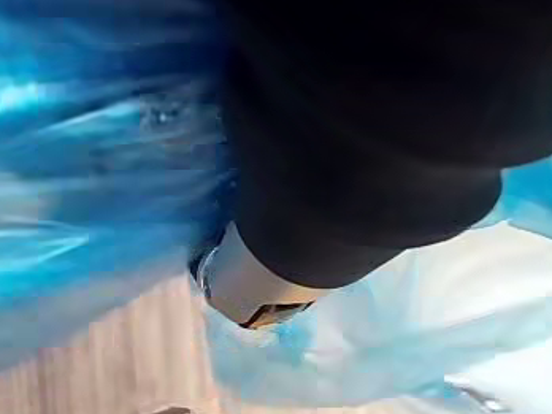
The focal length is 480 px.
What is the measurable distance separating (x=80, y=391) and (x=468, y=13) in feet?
2.584

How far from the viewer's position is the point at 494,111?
6.4cm

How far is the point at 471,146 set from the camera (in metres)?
0.069

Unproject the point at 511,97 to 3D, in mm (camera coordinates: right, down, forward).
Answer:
(29, -14, 63)

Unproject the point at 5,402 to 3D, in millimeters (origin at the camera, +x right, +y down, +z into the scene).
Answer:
(-358, 258, 603)

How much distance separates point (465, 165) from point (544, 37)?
22 millimetres

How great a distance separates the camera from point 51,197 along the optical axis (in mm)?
108

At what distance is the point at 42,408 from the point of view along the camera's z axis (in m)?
0.647

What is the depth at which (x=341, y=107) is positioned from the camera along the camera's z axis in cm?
7.6

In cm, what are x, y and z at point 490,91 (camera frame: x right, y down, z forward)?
(2.7, -1.4, 6.2)

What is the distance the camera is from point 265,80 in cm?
8.1

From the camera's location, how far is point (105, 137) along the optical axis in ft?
0.366

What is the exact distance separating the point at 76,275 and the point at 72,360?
663mm

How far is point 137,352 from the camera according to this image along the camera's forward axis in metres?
0.809

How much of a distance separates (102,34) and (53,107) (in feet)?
0.059

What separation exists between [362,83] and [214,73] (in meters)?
0.043

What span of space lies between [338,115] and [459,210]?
0.027 metres

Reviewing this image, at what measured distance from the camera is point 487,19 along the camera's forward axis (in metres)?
0.058
